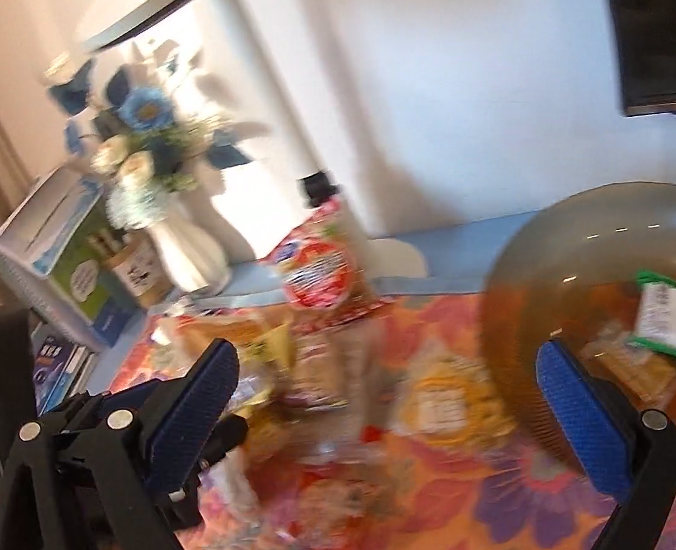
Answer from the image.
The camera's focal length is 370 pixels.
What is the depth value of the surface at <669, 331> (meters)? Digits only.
0.202
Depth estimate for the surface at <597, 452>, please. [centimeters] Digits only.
6.4
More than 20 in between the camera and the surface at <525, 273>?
No.
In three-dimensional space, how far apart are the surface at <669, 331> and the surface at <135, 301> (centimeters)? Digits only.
81.6
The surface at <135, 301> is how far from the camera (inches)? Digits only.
26.6
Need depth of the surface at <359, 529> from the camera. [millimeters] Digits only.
232
